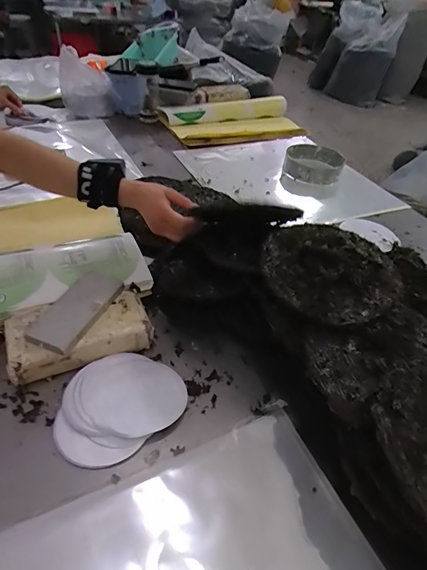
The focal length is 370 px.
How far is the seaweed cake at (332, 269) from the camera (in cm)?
53.2
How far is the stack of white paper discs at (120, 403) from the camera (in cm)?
52.1
